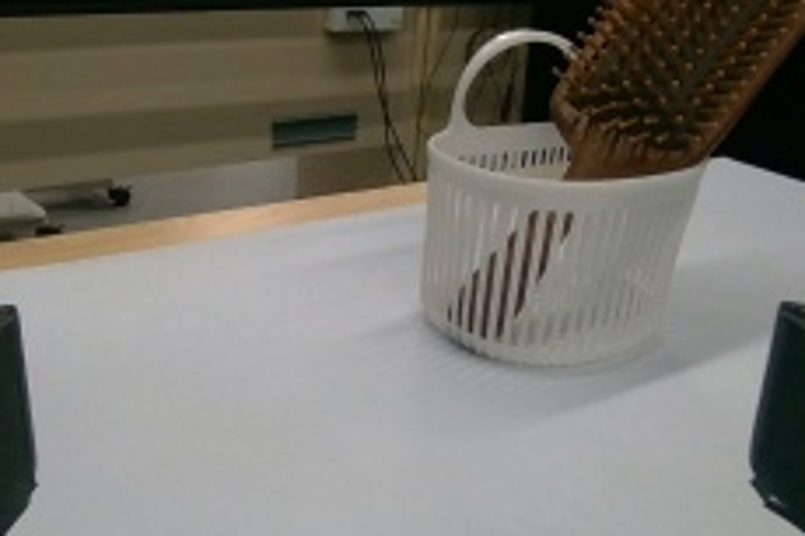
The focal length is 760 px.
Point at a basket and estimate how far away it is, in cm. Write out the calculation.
Pixel: (551, 250)
Opposite edges: (428, 168), (677, 240)
Apparent span = sqrt((677 - 428)^2 + (240 - 168)^2) = 259 px
Physical span: about 11.8 cm
Depth = focal length * physical span / apparent span = 760 * 11.8 / 259 = 34.6 cm
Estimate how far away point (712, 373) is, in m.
0.361
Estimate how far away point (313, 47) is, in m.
1.570
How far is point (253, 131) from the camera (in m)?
1.609
